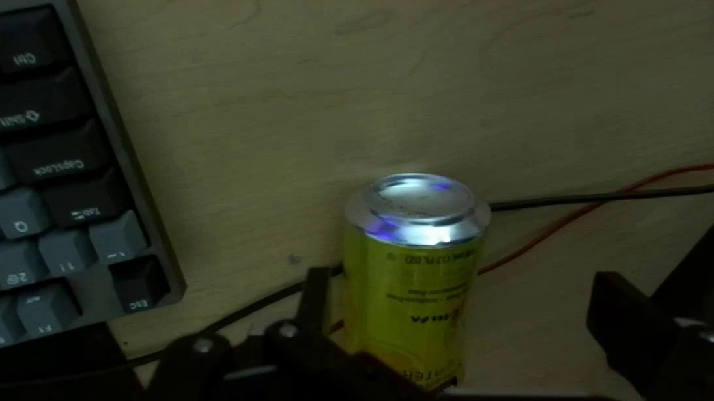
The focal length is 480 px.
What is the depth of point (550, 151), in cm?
26.1
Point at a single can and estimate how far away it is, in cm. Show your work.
Pixel: (408, 291)
Opposite edges: (343, 266), (469, 289)
Apparent size = √((469 − 343)² + (289 − 266)²) = 128 px
Actual size ≈ 5.9 cm
Depth = focal length × actual size / apparent size = 480 × 5.9 / 128 = 22.1 cm
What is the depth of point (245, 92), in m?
0.214
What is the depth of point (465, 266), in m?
0.210
